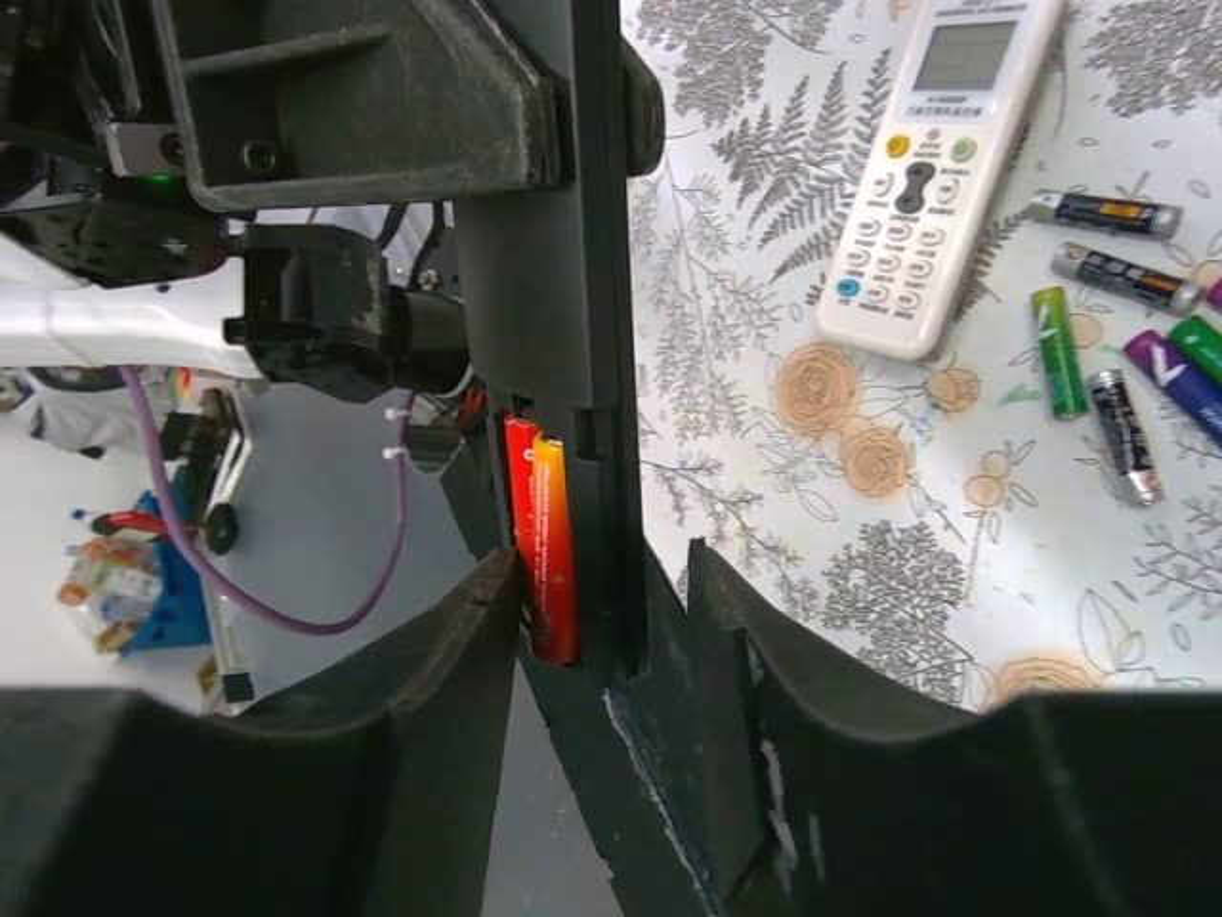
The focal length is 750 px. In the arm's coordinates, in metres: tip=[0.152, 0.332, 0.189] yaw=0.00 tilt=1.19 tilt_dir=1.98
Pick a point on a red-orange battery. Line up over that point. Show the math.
Red-orange battery: pixel (554, 621)
Where the gripper would land: (947, 568)
Error right in the image ≈ 0.005 m, after correcting for the viewing angle (in raw pixels, the point is left of the landing spot)
Error up in the image ≈ -0.010 m
Image right, in the arm's axes = (cos(yaw), sin(yaw)) = (cos(0.00), sin(0.00)) = (1.000, 0.000)
Image up, in the arm's axes = (-sin(yaw), cos(yaw)) = (0.000, 1.000)
Move = error right × image right + error up × image up = 0.005 × (1.000, 0.000) + (-0.010) × (0.000, 1.000) = (0.005, -0.010) m
New position = tip + move = (0.152, 0.332) + (0.005, -0.010) = (0.157, 0.322) m
Distance to move = √(0.005² + (-0.010)²) = 0.011 m
Lined up already (within 0.02 m)? 0.011 < 0.02, so yes
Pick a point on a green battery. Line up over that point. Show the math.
Green battery: pixel (1051, 306)
Where the gripper would land: (947, 568)
Error right in the image ≈ 0.044 m
Error up in the image ≈ 0.085 m
Image right, in the arm's axes = (cos(yaw), sin(yaw)) = (cos(0.00), sin(0.00)) = (1.000, 0.000)
Image up, in the arm's axes = (-sin(yaw), cos(yaw)) = (0.000, 1.000)
Move = error right × image right + error up × image up = 0.044 × (1.000, 0.000) + 0.085 × (0.000, 1.000) = (0.044, 0.085) m
New position = tip + move = (0.152, 0.332) + (0.044, 0.085) = (0.196, 0.417) m
Distance to move = √(0.044² + 0.085²) = 0.096 m
Lined up already (within 0.02 m)? 0.096 ≥ 0.02, so no
